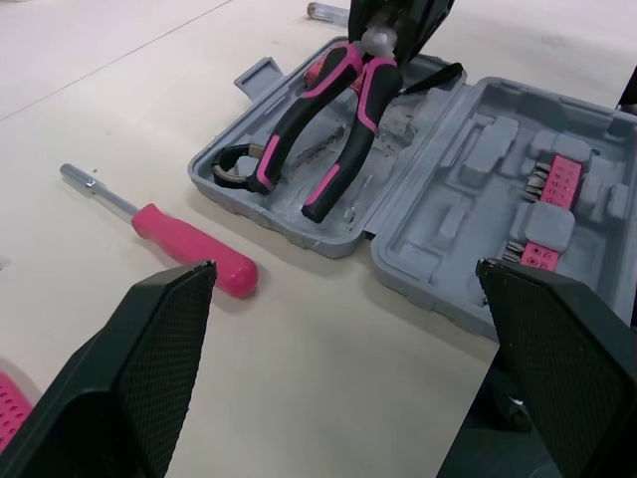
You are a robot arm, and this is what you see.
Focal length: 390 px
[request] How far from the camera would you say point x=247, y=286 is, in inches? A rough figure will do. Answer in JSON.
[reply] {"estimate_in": 8}
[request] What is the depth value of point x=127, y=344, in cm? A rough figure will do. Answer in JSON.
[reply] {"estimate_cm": 6}
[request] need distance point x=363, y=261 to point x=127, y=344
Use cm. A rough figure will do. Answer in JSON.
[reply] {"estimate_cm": 17}
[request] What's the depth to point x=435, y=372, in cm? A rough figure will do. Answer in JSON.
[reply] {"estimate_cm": 18}
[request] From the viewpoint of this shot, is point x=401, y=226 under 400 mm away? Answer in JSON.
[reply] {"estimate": true}
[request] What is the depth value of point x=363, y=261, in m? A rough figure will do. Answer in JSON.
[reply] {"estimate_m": 0.22}
